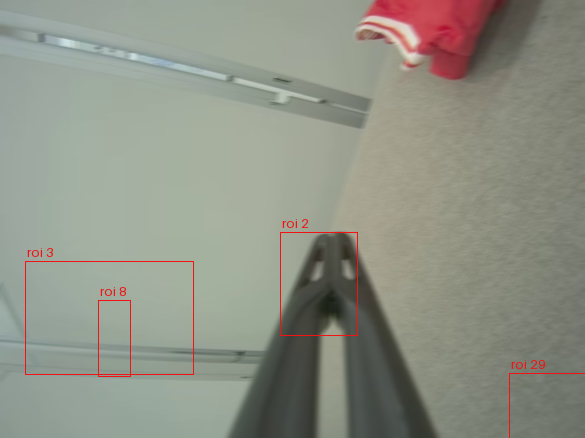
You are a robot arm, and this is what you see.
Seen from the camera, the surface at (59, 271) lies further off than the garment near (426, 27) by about 81 cm.
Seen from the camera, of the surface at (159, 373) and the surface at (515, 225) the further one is the surface at (159, 373).
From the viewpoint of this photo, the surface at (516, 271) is 15 cm away.
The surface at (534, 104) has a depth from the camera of 15 cm.
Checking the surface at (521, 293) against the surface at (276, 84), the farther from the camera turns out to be the surface at (276, 84).
